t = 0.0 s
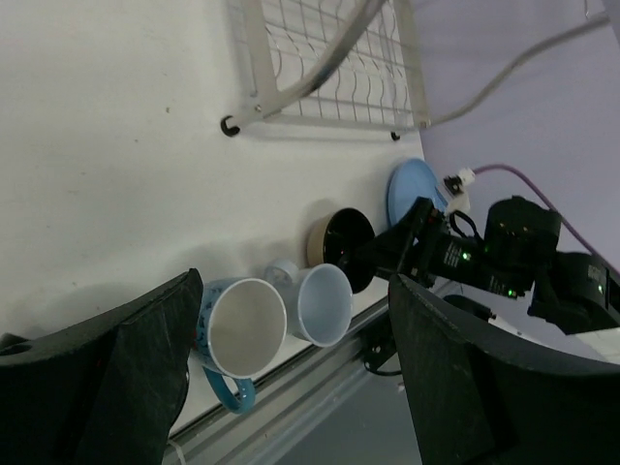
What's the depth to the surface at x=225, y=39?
~44.8 centimetres
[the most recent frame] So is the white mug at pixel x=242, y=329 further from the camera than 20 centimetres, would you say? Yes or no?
Yes
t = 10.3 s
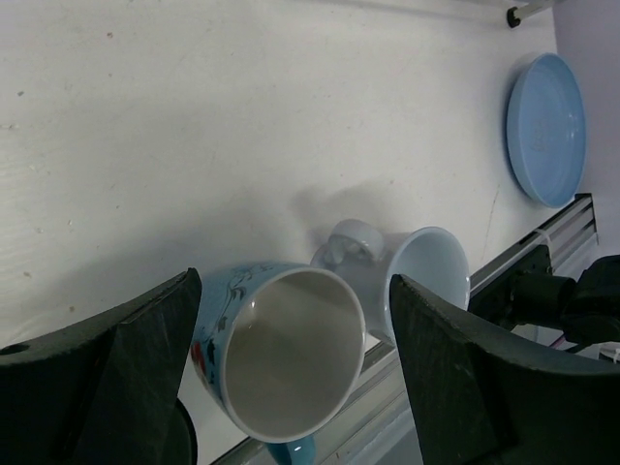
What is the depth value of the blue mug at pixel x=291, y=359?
~22.3 centimetres
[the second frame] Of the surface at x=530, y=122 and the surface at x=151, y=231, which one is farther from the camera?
The surface at x=530, y=122
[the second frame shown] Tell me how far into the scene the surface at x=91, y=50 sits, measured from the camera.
~21.4 centimetres
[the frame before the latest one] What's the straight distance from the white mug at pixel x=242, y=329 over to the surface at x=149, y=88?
~25.6 centimetres
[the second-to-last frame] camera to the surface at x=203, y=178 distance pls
~41.2 centimetres
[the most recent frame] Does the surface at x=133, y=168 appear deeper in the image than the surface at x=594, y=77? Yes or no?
No
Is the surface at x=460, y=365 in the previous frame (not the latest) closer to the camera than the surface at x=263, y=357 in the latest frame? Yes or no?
Yes
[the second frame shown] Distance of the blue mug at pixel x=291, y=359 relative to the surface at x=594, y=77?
~64.2 centimetres
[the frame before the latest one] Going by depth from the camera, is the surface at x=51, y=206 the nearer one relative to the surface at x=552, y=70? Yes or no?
Yes
